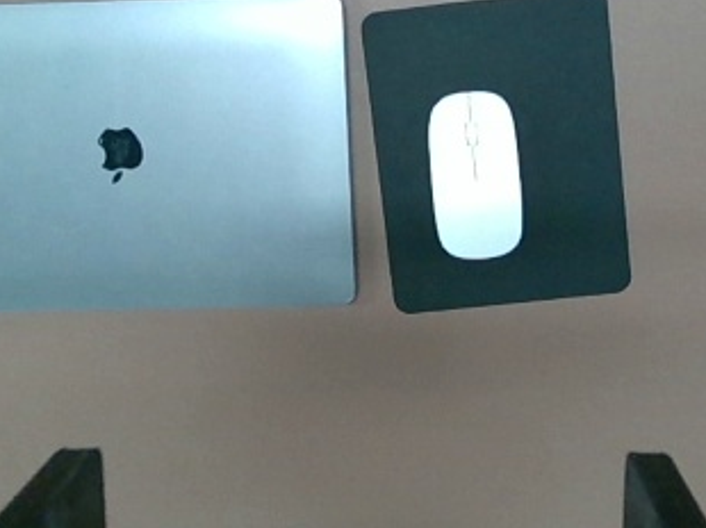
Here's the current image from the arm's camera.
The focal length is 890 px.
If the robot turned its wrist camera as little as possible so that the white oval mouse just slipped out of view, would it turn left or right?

left

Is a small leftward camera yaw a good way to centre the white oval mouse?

no

